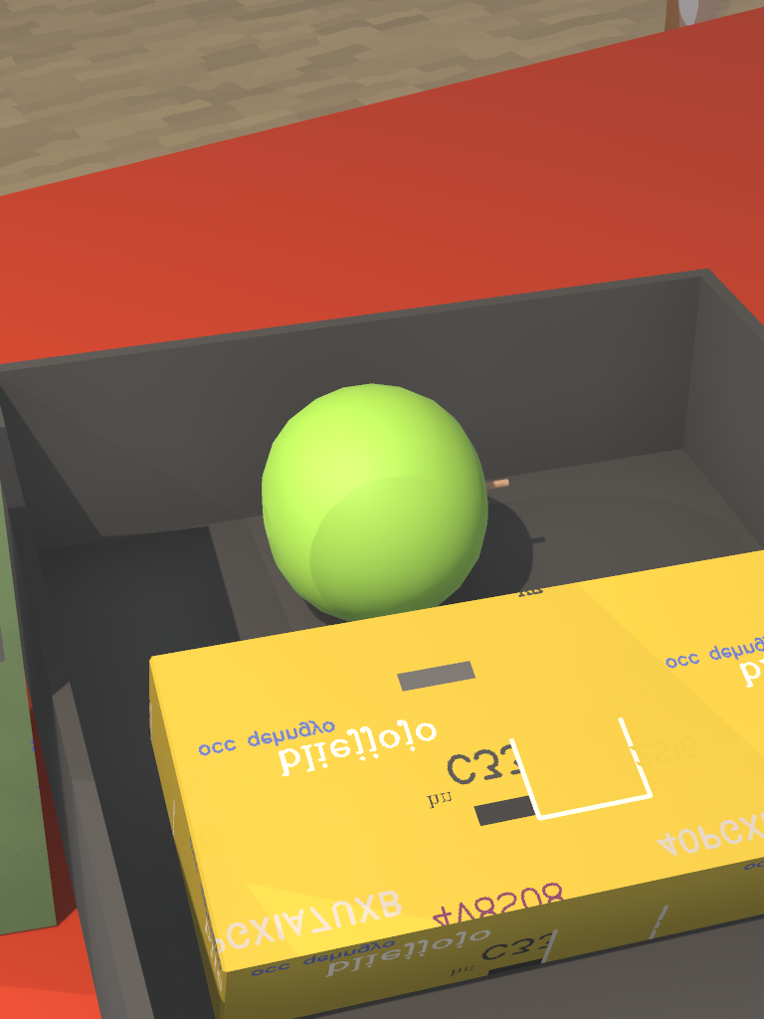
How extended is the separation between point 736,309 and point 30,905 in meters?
0.314

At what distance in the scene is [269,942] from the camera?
0.467 meters

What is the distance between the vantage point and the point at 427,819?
19.36 inches

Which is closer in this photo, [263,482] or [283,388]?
[263,482]

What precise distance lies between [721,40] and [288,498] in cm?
60.2

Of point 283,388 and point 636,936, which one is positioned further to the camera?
point 283,388

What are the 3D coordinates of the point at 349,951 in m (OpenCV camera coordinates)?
(-0.008, 0.108, 0.472)

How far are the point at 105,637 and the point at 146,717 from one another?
44 mm

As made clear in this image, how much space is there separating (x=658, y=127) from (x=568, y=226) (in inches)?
5.06

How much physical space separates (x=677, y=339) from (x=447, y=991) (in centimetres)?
28.4

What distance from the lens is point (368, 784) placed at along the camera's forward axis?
0.496 meters

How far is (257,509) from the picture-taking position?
2.251 ft

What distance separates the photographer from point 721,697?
52.3 centimetres

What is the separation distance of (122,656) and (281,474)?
8.0 centimetres

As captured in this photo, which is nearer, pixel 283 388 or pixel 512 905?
pixel 512 905

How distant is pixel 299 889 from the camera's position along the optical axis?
1.564ft

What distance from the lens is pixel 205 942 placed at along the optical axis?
48.9 centimetres

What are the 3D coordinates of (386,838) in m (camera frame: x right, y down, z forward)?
(0.001, 0.083, 0.487)

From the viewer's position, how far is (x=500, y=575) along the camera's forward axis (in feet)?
2.158

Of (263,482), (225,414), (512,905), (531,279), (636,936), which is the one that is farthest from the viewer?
(531,279)

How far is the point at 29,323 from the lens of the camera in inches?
31.97

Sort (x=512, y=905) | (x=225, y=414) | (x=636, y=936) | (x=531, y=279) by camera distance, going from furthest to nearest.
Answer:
(x=531, y=279), (x=225, y=414), (x=636, y=936), (x=512, y=905)

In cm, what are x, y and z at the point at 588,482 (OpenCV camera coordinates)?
(7.5, -1.0, 70.7)
